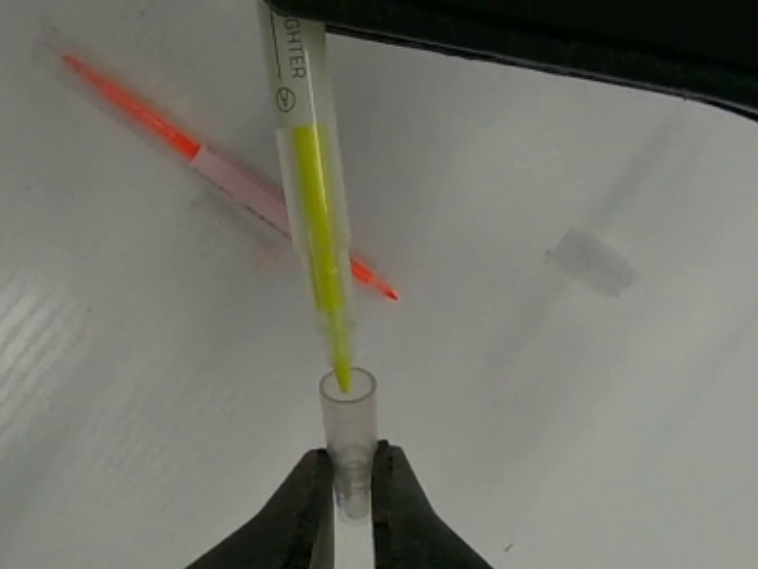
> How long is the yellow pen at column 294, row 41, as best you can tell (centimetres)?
Roughly 5.9 cm
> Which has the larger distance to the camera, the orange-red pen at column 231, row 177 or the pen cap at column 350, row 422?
The orange-red pen
